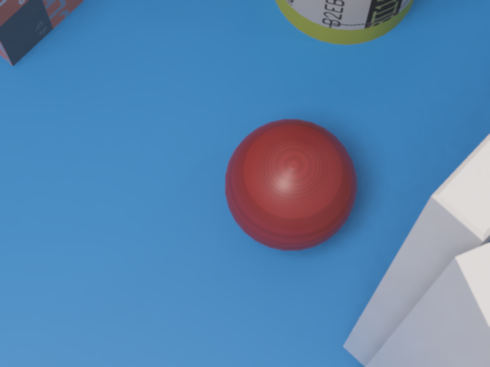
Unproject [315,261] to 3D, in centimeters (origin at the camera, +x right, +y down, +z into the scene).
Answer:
(2.8, 3.1, 43.8)

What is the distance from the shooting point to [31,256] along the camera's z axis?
0.438 meters

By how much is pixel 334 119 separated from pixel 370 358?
0.345 ft

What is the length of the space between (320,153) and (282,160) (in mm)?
15

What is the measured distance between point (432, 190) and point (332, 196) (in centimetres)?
6.4

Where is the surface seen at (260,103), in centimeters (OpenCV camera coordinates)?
(0.7, -3.3, 45.7)

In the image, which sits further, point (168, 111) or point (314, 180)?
point (168, 111)

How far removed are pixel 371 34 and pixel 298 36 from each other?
0.031 metres

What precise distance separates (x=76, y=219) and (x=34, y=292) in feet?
0.110

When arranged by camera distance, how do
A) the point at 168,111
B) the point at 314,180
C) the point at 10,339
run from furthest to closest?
the point at 168,111 > the point at 10,339 > the point at 314,180

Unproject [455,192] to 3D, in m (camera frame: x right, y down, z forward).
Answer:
(0.043, 0.002, 0.226)

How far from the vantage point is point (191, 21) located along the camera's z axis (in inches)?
18.43

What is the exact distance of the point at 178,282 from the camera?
43.5 cm

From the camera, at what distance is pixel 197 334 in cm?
42.9

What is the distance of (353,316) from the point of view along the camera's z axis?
1.415 feet

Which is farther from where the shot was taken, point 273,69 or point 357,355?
point 273,69

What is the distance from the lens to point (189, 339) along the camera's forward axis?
428 millimetres

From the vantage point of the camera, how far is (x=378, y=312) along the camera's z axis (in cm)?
33.8

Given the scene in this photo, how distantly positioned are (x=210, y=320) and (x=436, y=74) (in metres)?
0.140

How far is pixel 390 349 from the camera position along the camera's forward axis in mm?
326

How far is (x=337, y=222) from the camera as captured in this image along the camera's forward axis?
407 mm

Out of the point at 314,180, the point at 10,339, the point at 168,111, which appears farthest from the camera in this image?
the point at 168,111

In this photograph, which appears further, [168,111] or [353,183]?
[168,111]
